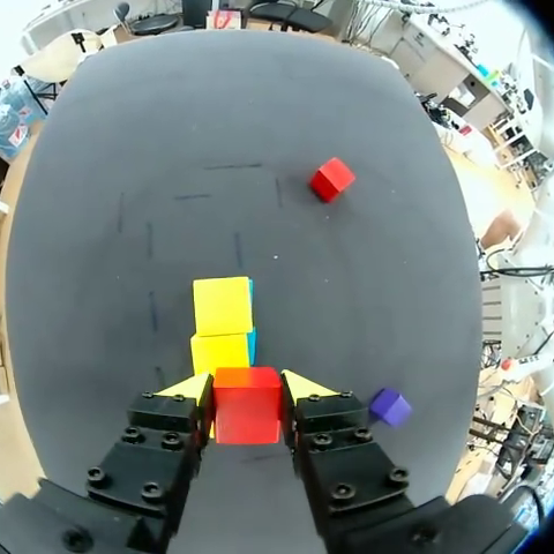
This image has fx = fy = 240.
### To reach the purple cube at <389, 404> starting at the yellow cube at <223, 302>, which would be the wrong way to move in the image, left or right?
left

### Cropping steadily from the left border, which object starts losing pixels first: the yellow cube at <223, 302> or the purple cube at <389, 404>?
the yellow cube

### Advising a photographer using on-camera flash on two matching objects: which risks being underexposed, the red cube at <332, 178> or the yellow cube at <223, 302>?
the red cube

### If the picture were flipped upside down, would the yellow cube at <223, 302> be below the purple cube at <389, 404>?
yes

